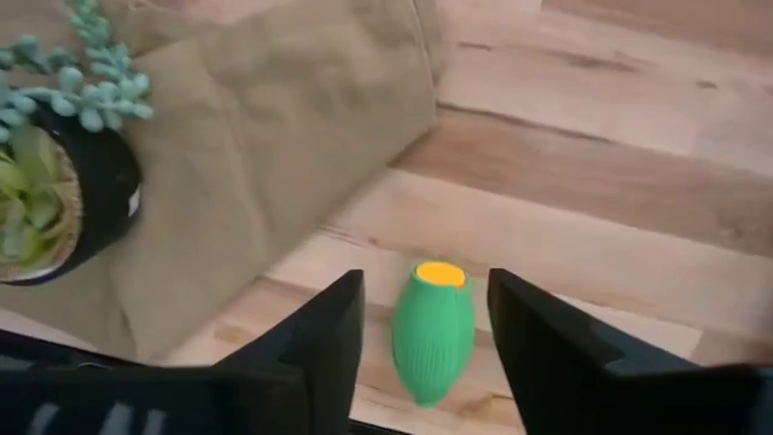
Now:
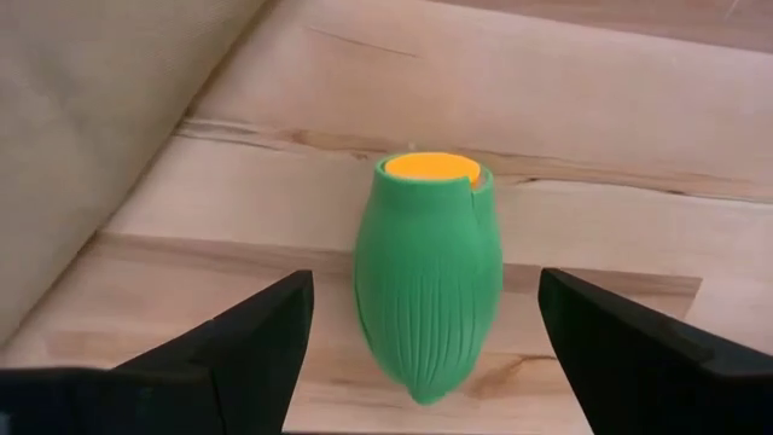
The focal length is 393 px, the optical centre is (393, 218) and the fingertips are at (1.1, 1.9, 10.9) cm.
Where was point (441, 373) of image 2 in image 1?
[430, 383]
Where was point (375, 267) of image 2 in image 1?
[403, 324]
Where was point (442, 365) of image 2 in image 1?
[431, 379]
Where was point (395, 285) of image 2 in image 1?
[412, 331]
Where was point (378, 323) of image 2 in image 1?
[401, 354]
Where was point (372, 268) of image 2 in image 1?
[402, 320]
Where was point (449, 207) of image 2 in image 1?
[440, 296]
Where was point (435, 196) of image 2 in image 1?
[438, 292]
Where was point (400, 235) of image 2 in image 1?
[417, 306]
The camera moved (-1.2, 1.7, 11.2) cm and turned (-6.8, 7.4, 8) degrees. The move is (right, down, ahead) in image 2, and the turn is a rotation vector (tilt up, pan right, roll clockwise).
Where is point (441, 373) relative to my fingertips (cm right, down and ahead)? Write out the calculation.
In image 1: (430, 383)
Lens distortion: small
Corrected for the turn = (430, 383) rotated by (6.8, -7.4, -8) degrees = (397, 327)
Disparity in y = 327 − 373 = -46 px
Pixels from centre = 327 − 218 = 109 px
Depth = (focal length × move down − pixels from centre × move ahead) ÷ disparity = (393 × 1.7 − 109 × 11.2) ÷ (-46) = (668.1 − 1220.8) ÷ (-46) = -552.7 ÷ (-46) = 12.0 cm
Right of the camera = (x − centre x) × depth ÷ focal length = (441 − 393) × 12.0 ÷ 393 = 1.5 cm
Down from the camera = (y − centre y) × depth ÷ focal length = (373 − 218) × 12.0 ÷ 393 = 4.7 cm
From the fingertips = (right, down, depth) − fingertips = (1.5, 4.7, 12.0) − (1.1, 1.9, 10.9) = (0.4, 2.8, 1.1) cm
Between the fingers? no
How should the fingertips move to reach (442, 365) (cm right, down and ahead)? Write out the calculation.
In image 1: (431, 379)
Lens distortion: small
Corrected for the turn = (431, 379) rotated by (6.8, -7.4, -8) degrees = (398, 323)
Disparity in x = 398 − 442 = -44 px
Pixels from centre = 398 − 393 = 5 px
Depth = (focal length × move right − pixels from centre × move ahead) ÷ disparity = (393 × (-1.2) − 5 × 11.2) ÷ (-44) = (-471.6 − 56) ÷ (-44) = -527.6 ÷ (-44) = 12.0 cm
Right of the camera = (x − centre x) × depth ÷ focal length = (442 − 393) × 12.0 ÷ 393 = 1.5 cm
Down from the camera = (y − centre y) × depth ÷ focal length = (365 − 218) × 12.0 ÷ 393 = 4.5 cm
From the fingertips = (right, down, depth) − fingertips = (1.5, 4.5, 12.0) − (1.1, 1.9, 10.9) = (0.4, 2.6, 1.1) cm
Between the fingers? no
